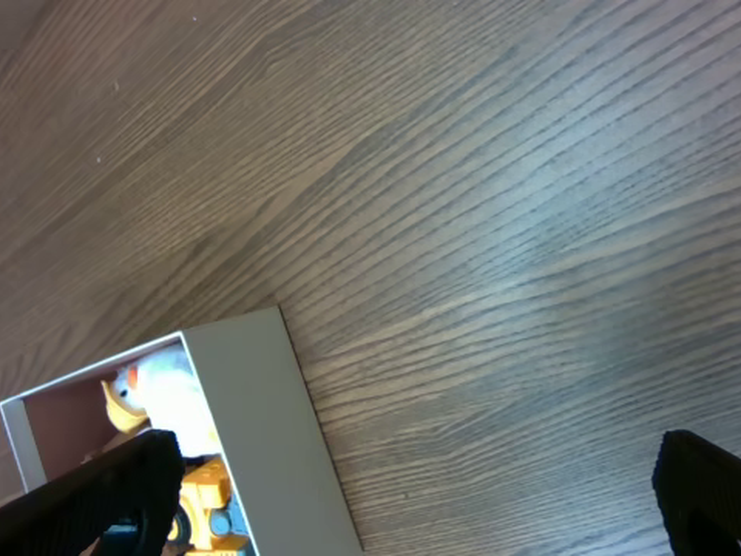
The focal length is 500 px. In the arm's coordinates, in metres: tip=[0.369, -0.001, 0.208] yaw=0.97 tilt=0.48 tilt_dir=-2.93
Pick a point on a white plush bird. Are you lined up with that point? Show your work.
White plush bird: pixel (156, 391)
Spot straight below the gripper: (541, 299)
Offset right in the picture ≈ -0.241 m
Offset up in the picture ≈ -0.069 m
Picture right, in the arm's axes = (cos(yaw), sin(yaw)) = (cos(0.97), sin(0.97)) = (0.565, 0.825)
Picture up, in the arm's axes = (-sin(yaw), cos(yaw)) = (-0.825, 0.565)
Move = offset right × picture right + offset up × picture up = -0.241 × (0.565, 0.825) + (-0.069) × (-0.825, 0.565) = (-0.079, -0.238) m
Target = tip + move = (0.369, -0.001) + (-0.079, -0.238) = (0.290, -0.239) m
Length of the move = √((-0.079)² + (-0.238)²) = 0.251 m
Lined up (within 0.02 m)? 0.251 ≥ 0.02, so no
